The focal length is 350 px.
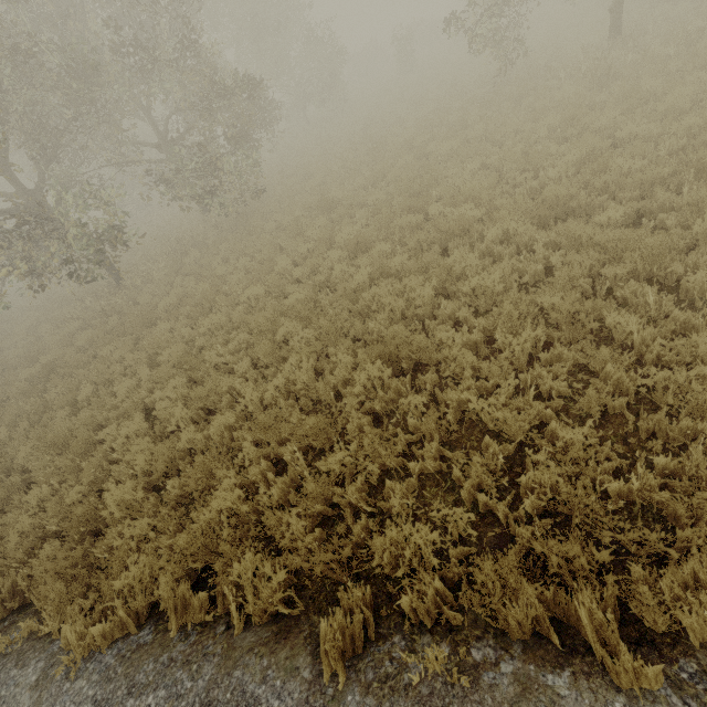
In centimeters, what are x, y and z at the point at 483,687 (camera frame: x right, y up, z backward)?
(97, -251, -265)

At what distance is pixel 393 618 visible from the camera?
11.4 ft

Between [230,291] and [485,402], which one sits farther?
[230,291]

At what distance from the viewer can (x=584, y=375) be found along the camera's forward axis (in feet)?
15.1

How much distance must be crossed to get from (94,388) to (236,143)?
11.6 metres

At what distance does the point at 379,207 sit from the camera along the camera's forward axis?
10.0m

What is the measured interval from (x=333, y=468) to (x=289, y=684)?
207cm

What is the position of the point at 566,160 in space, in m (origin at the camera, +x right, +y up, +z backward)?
(4.62, 4.19, -7.68)

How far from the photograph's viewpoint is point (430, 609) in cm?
326

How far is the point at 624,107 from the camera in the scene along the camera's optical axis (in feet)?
28.2

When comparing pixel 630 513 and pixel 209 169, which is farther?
pixel 209 169

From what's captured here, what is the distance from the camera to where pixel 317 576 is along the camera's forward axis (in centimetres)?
383

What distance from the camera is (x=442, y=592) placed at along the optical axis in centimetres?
331

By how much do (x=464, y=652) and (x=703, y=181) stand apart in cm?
804

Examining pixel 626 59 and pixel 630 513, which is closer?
pixel 630 513

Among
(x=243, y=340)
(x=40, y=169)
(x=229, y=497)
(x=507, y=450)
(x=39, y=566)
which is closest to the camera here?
(x=507, y=450)

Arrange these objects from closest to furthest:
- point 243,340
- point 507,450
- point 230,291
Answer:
point 507,450
point 243,340
point 230,291

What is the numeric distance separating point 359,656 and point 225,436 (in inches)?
151

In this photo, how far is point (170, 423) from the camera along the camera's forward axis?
653 cm

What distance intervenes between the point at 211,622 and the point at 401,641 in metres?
2.27

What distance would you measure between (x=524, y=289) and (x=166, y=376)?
24.9ft

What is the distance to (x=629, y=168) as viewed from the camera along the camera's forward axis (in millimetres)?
7070

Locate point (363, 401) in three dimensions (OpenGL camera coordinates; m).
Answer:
(0.17, -0.78, -5.76)
